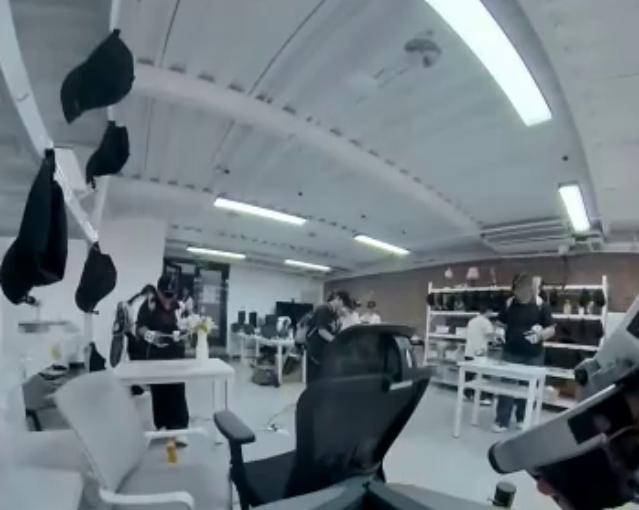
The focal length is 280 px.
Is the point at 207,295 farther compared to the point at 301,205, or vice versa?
the point at 207,295

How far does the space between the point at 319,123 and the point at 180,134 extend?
1.37 m

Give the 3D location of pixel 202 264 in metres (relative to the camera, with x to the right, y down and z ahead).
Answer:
(-2.292, 0.106, 5.413)

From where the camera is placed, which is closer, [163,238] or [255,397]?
[255,397]

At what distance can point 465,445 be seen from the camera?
6.430 ft

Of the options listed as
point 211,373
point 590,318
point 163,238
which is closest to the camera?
point 211,373

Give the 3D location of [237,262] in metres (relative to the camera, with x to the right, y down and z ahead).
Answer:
(-1.619, 0.106, 5.524)

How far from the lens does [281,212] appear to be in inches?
145.92

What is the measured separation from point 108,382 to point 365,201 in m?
3.56

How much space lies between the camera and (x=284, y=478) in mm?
874

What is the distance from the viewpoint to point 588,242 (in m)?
2.76

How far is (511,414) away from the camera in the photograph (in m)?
2.08

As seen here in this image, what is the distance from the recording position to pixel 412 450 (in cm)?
192.4

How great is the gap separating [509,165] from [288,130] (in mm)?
2170

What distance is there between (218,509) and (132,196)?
4.18 meters

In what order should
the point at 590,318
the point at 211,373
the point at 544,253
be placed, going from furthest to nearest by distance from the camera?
the point at 544,253, the point at 590,318, the point at 211,373

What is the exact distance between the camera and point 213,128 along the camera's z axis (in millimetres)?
2689

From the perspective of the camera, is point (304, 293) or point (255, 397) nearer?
point (255, 397)

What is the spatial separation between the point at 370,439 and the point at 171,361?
185.4 centimetres

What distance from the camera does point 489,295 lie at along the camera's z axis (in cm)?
389.3

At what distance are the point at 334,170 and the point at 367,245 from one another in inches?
85.37

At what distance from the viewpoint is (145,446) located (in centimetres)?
95.2

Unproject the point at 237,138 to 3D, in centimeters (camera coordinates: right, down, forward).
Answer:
(-81.6, -118.3, 281.6)
